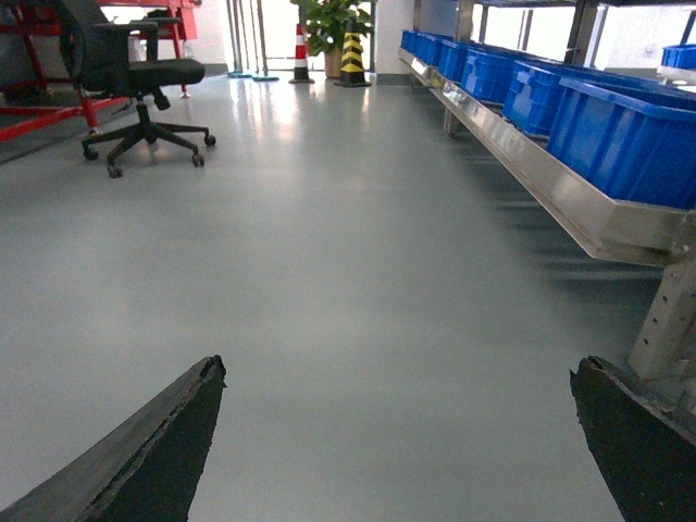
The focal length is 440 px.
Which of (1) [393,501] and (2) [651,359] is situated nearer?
(1) [393,501]

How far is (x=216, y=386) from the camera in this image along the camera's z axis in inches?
3.93

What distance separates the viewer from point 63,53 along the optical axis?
1.943 m

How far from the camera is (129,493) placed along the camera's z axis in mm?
69

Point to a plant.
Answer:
[327, 22]

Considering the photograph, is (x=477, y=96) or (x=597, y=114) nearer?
(x=597, y=114)

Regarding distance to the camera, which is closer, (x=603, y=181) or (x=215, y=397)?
(x=215, y=397)

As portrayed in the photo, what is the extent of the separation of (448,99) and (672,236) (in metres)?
1.368

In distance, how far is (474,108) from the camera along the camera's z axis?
1541 millimetres

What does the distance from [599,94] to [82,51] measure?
198.0cm

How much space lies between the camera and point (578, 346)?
0.994 m

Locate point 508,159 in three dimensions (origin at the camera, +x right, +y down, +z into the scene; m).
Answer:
(0.418, -0.302, 1.195)

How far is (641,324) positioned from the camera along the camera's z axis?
3.501ft

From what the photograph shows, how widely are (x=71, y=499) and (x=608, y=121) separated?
93.8cm

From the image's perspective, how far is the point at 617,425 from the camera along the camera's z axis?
8.4 centimetres

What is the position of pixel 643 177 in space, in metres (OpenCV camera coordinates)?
(0.500, -0.159, 0.754)

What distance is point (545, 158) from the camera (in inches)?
38.73

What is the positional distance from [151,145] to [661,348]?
2.527 metres
